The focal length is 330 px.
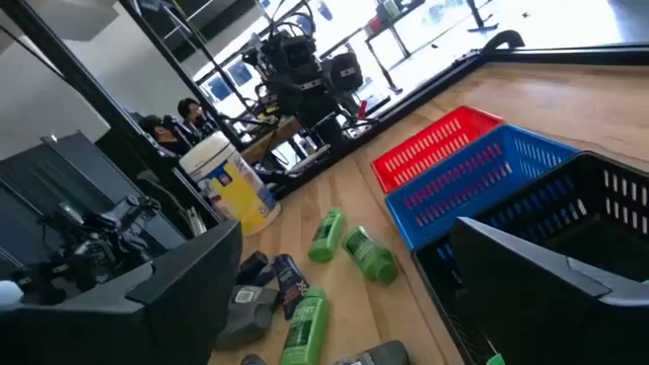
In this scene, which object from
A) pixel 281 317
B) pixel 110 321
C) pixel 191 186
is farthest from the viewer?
pixel 191 186

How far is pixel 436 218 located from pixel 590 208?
0.15 m

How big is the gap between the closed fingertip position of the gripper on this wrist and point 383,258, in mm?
259

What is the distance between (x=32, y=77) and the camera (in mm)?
2498

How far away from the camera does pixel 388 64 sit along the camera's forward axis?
3.00 m

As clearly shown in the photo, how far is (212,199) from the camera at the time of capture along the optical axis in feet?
2.17

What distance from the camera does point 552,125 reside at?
39.2 cm

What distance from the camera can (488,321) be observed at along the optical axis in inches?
3.51

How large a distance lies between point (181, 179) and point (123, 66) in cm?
348.8

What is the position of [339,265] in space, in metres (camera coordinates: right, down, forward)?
(0.020, 0.107, 0.427)

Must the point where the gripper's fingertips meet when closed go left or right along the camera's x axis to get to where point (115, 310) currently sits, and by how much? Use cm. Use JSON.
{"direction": "left", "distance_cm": 4.4}

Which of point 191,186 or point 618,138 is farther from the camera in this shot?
point 191,186

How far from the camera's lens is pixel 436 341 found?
261mm

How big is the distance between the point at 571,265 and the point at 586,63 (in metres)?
0.55

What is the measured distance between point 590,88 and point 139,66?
158.30 inches

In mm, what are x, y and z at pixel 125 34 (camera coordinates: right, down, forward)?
(-2068, -1538, 3414)

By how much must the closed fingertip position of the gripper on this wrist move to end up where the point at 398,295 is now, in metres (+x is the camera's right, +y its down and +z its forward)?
(0.063, 0.093, 0.216)

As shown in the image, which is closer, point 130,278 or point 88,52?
point 130,278

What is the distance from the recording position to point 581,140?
13.41 inches

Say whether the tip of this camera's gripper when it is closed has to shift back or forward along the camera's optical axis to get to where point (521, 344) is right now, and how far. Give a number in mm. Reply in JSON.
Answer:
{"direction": "back", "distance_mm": 32}

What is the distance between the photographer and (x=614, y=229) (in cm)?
24.8

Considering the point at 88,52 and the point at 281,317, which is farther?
the point at 88,52

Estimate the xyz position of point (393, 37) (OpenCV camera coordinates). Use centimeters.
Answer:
(62.8, -129.1, 292.6)

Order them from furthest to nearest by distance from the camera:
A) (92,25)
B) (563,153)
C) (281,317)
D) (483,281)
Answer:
(92,25) → (281,317) → (563,153) → (483,281)

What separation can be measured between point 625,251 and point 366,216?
11.57 inches

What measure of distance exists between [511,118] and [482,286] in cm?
44.7

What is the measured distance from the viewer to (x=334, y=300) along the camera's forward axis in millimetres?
377
